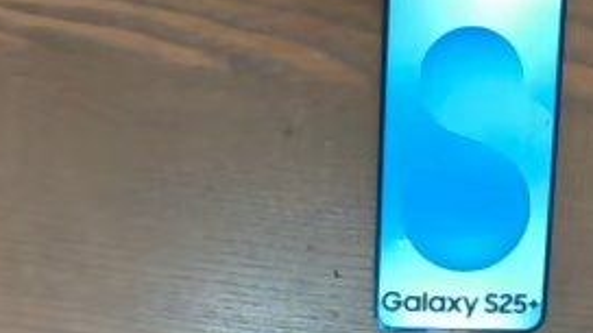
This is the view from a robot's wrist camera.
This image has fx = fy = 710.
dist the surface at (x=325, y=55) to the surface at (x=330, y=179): 0.05 m.
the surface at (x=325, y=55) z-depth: 0.30 m.
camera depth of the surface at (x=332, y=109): 0.30 m.
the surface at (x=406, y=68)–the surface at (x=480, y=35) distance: 0.03 m.
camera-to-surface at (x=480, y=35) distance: 0.29 m.
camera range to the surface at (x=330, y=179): 0.30 m.
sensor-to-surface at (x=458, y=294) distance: 0.30 m.
